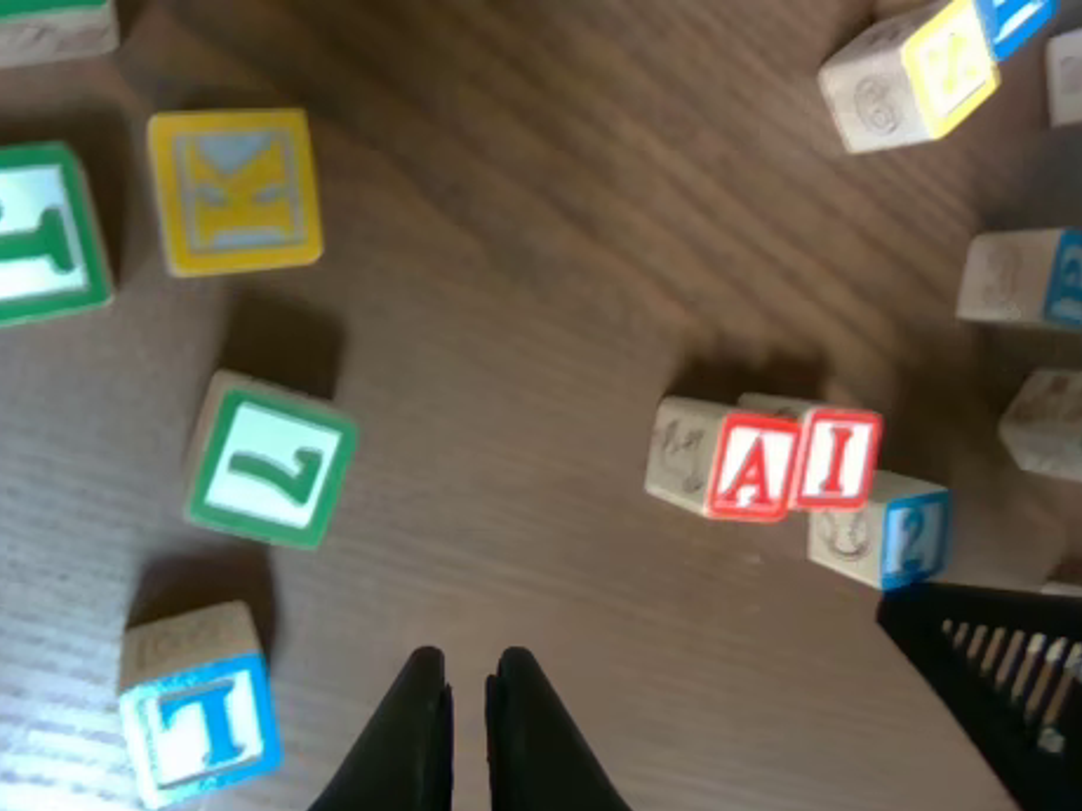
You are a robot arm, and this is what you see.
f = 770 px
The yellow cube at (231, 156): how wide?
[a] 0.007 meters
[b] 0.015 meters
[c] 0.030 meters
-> c
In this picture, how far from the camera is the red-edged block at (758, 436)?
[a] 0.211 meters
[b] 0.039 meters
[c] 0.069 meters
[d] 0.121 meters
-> a
